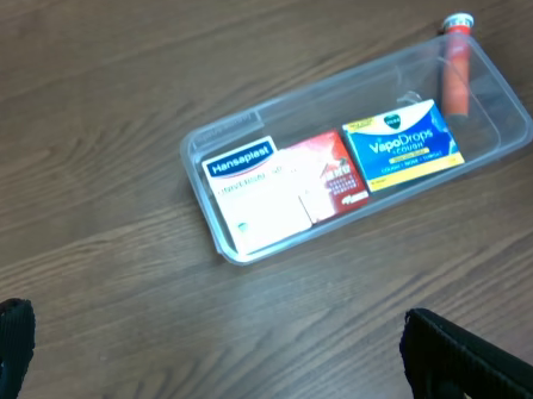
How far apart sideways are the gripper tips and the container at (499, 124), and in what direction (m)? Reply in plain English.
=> It comes to 0.286 metres right.
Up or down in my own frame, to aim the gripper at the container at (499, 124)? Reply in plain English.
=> Move the gripper down.
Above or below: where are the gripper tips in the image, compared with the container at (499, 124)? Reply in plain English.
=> In the image, the gripper tips are below the container at (499, 124).
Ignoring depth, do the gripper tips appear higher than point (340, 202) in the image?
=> No.
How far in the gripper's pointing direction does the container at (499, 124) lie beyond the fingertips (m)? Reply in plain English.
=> Approximately 0.305 metres.
